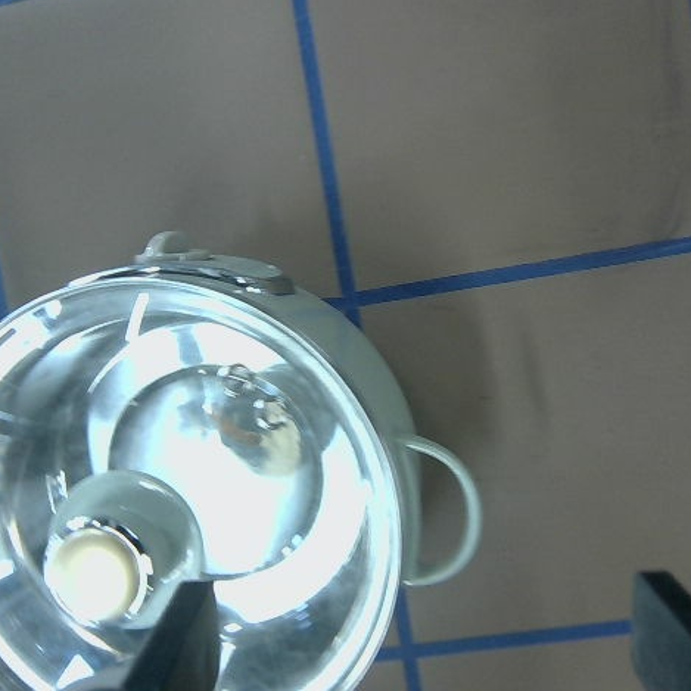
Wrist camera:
I'm aiming for the lid: left or right from here? Left.
how far forward must the claw go to be level with the lid Approx. 25.6 centimetres.
